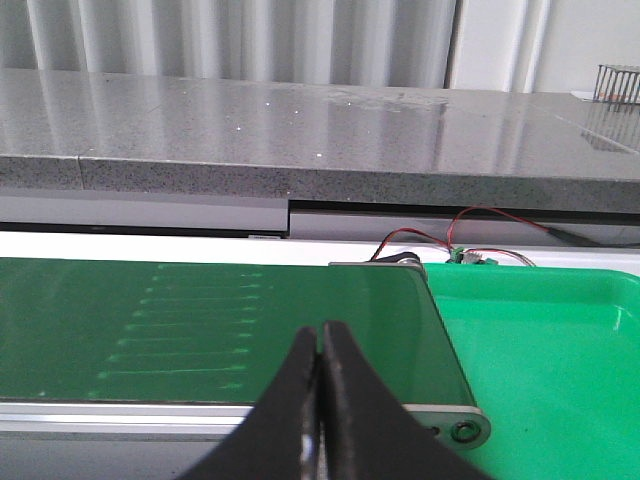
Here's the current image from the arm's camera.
1. how far apart pixel column 399, row 235 and the green tray at column 540, row 351
Use m. Tell me briefly.
Around 0.210 metres, point to point.
2. Quick sanity check: pixel column 272, row 31 more than 2.3 metres out from the camera?
nope
3. What's the difference between how far pixel column 399, row 235 is and how far pixel column 324, row 328 is from the camera (m)? Tell me briefly.
Around 0.459 metres deeper.
4. How far away from the viewer does the green tray at column 540, row 351 sit (m)? Tell me briefly.
Close to 0.401 metres.
5. I'd like the distance from the camera to the belt at column 200, row 330. Use m. Tell me briefly.
About 0.312 metres.
